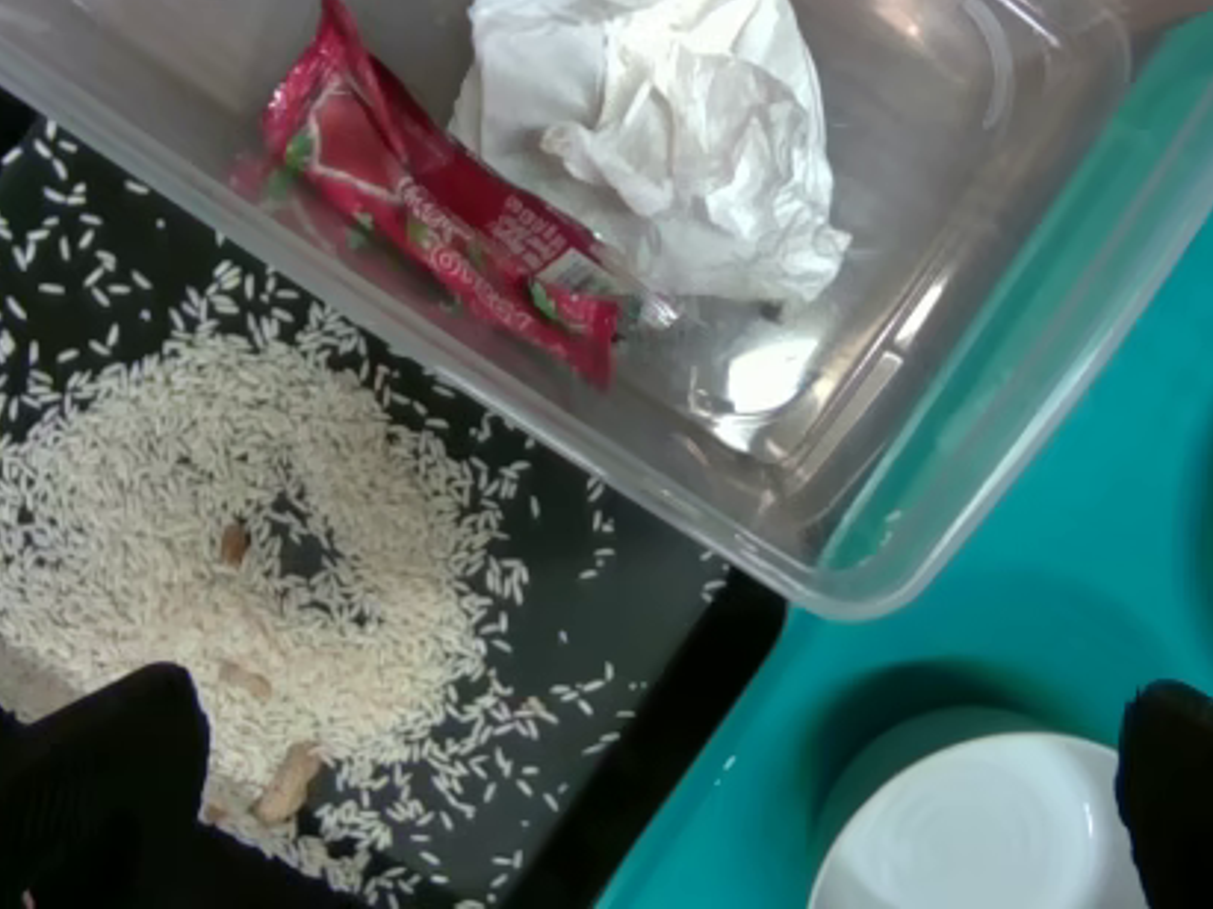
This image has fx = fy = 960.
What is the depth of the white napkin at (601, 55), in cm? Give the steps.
Actual size ≈ 9.2 cm
Edges: (477, 44), (815, 74)
Apparent size = √((815 - 477)² + (74 - 44)²) = 339 px
Depth = focal length × actual size / apparent size = 960 × 9.2 / 339 = 26.1 cm
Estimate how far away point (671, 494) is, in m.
0.202
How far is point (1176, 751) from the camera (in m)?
0.086
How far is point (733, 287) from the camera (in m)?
0.259
